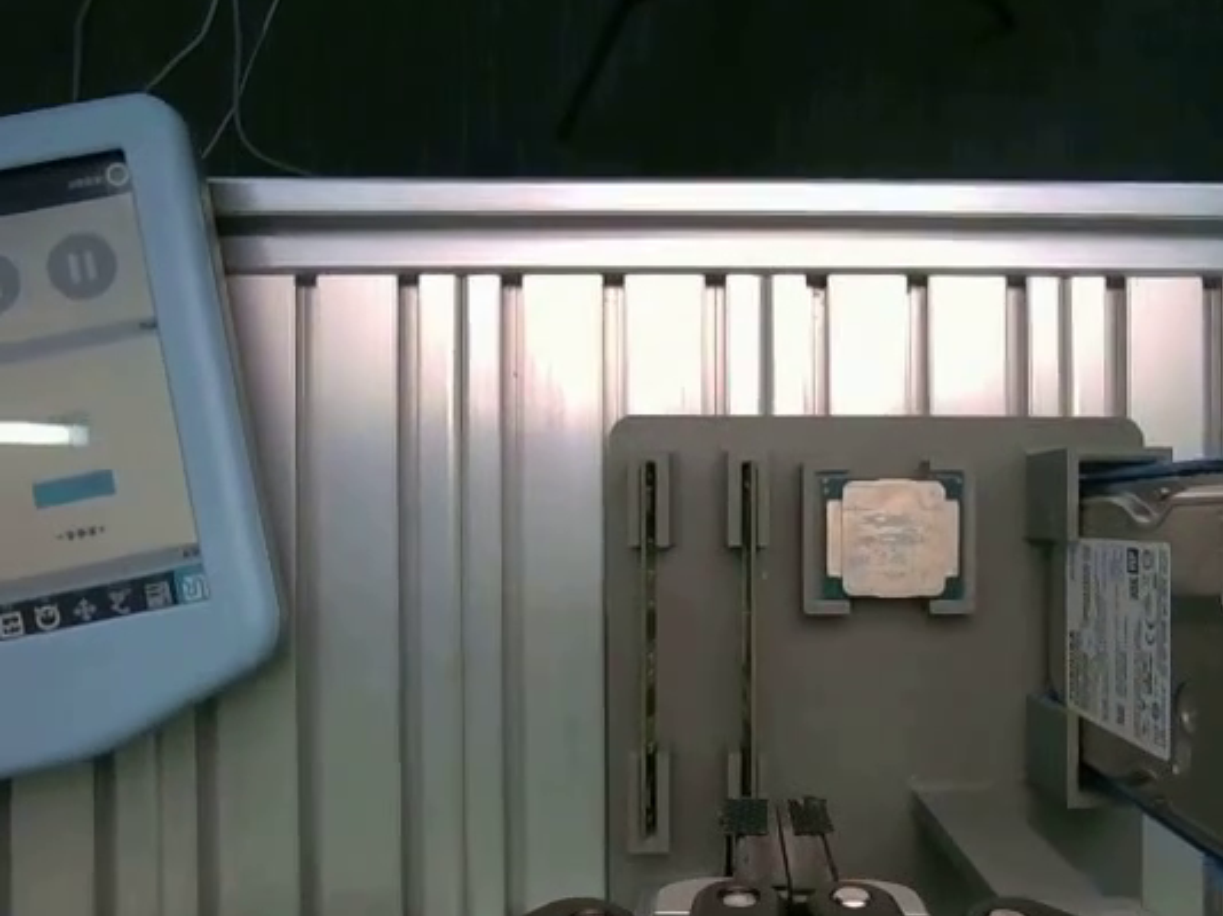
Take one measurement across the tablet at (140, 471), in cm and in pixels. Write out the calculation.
True span ~ 22.5 cm
Edge pixels: (140, 95), (140, 731)
Apparent span = 731 - 95 = 636 px
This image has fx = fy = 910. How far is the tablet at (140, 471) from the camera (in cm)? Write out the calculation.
Distance from the camera = focal length * true span / apparent span = 910 * 22.5 / 636 = 32.2 cm
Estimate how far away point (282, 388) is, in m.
0.35
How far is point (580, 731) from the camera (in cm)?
35.0
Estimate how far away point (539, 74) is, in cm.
116.8
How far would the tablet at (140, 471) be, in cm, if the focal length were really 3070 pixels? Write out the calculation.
Distance from the camera = focal length * true span / apparent span = 3070 * 22.5 / 636 = 108.6 cm
